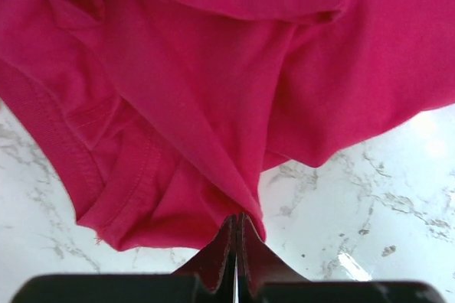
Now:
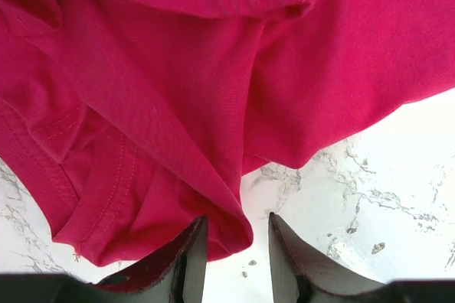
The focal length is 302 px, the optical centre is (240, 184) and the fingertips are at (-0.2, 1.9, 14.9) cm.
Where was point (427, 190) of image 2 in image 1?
[441, 197]
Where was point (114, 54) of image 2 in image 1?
[150, 50]
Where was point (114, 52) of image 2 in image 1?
[150, 48]
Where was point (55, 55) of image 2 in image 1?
[95, 47]
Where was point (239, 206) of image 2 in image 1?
[255, 202]
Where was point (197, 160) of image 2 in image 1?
[218, 155]
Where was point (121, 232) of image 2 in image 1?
[142, 220]
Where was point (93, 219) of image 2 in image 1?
[117, 205]
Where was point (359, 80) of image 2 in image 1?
[381, 85]
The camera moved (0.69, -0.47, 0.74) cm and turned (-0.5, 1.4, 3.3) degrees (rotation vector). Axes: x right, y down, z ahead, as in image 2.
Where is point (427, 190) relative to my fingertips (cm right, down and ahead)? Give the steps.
In image 1: (441, 197)
Lens distortion: small
Corrected for the turn = (441, 197) rotated by (0.5, -1.4, -3.3) degrees = (431, 183)
Shift in y = 183 - 190 = -7 px, too small to triangulate
Depth ≈ 18.3 cm
Right of the camera ≈ 11.5 cm
Down from the camera ≈ 0.4 cm
Offset = (right, down, depth) - fingertips = (11.5, 0.4, 18.3) - (-0.2, 1.9, 14.9) = (11.7, -1.5, 3.4) cm
If I closed now, would that point be between the fingertips? no
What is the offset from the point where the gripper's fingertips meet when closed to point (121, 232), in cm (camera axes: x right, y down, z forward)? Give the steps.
In image 1: (142, 220)
Lens distortion: small
Corrected for the turn = (142, 220) rotated by (0.5, -1.4, -3.3) degrees = (136, 223)
Shift in x = 136 - 121 = 15 px
Pixels from centre = 136 - 240 = -104 px
Depth = (focal length · move right - pixels from centre · move ahead) / shift = (302 · 0.69 - (-104) · 0.74) / 15 = (208.38 - (-76.96)) / 15 = 285.34 / 15 = 19.0 cm
Right of the camera = (x - centre x) · depth / focal length = (121 - 240) · 19.0 / 302 = -7.5 cm
Down from the camera = (y - centre y) · depth / focal length = (232 - 184) · 19.0 / 302 = 3.0 cm
Offset = (right, down, depth) - fingertips = (-7.5, 3.0, 19.0) - (-0.2, 1.9, 14.9) = (-7.3, 1.1, 4.1) cm
If I closed now, would that point be between the fingertips? no
